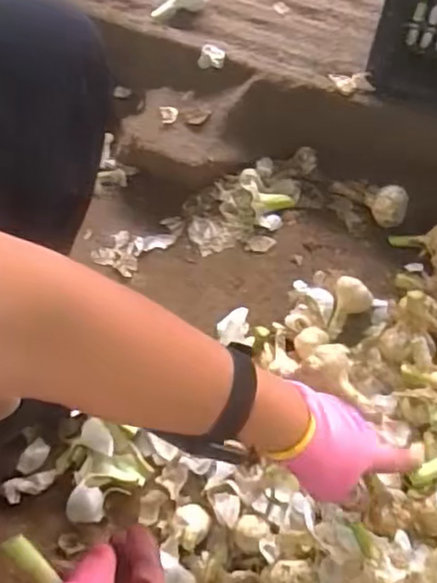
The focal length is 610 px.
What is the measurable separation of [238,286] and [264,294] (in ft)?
0.118

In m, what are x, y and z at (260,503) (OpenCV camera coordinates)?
(0.043, 0.219, 0.654)

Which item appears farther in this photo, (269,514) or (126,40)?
(126,40)

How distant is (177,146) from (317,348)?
33.6cm

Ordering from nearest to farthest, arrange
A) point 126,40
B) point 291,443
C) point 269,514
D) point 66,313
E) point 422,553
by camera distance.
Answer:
point 66,313
point 291,443
point 422,553
point 269,514
point 126,40

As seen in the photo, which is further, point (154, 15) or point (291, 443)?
point (154, 15)

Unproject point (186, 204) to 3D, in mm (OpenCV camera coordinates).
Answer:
(-45, -122, 848)

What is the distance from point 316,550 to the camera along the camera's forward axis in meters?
0.584

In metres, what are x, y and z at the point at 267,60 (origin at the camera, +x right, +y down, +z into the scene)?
(0.068, -0.322, 0.836)

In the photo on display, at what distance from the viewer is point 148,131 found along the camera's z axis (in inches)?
32.87

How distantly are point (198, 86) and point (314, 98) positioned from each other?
16.3cm

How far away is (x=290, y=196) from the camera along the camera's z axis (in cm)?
85.0

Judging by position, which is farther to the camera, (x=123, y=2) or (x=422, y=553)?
(x=123, y=2)

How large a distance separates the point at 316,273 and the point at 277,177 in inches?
5.88

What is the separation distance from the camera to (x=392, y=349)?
0.723 meters

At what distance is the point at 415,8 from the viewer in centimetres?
69.9

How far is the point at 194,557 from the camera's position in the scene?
2.138 ft

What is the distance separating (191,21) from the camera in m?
0.877

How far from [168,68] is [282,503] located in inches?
23.57

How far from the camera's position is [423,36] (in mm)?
727

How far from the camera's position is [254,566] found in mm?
640

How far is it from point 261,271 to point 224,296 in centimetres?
6.0

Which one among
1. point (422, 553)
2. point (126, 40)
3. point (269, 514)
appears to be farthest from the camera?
point (126, 40)
